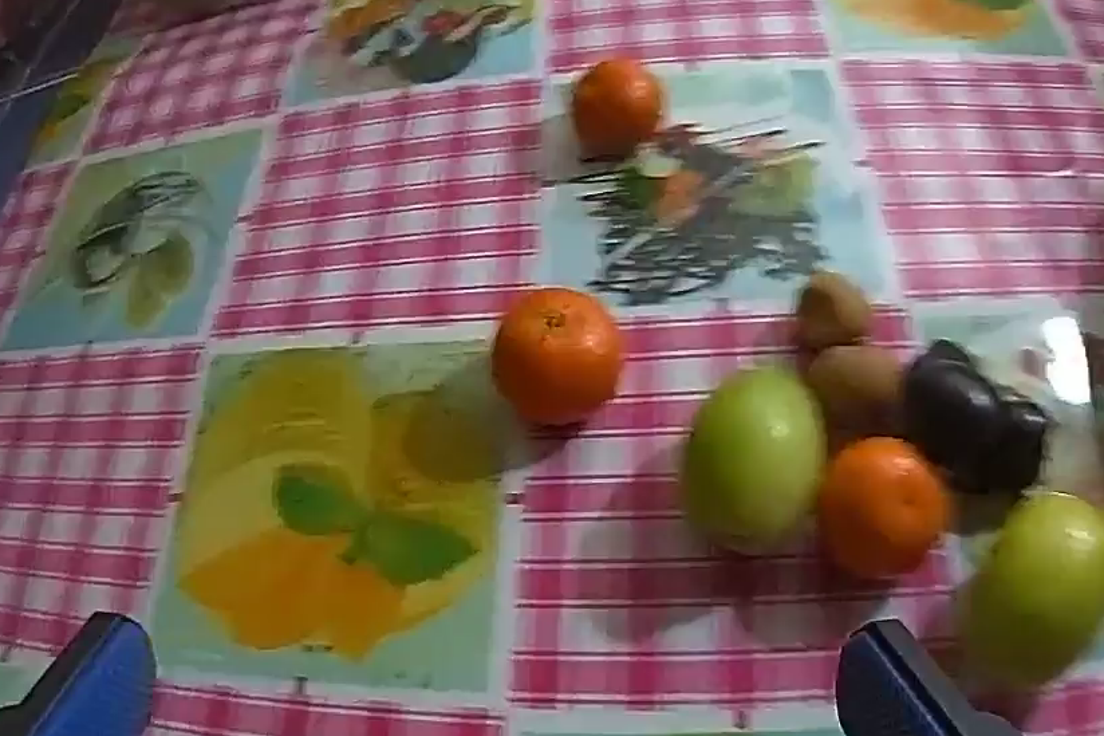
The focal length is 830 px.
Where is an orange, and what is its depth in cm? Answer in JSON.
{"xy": [559, 345], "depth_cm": 22.8}
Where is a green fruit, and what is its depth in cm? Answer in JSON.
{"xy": [753, 453], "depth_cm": 19.6}
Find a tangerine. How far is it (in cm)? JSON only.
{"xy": [619, 102], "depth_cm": 28.0}
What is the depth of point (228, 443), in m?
0.28
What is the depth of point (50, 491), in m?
0.28
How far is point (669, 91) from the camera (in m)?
0.31
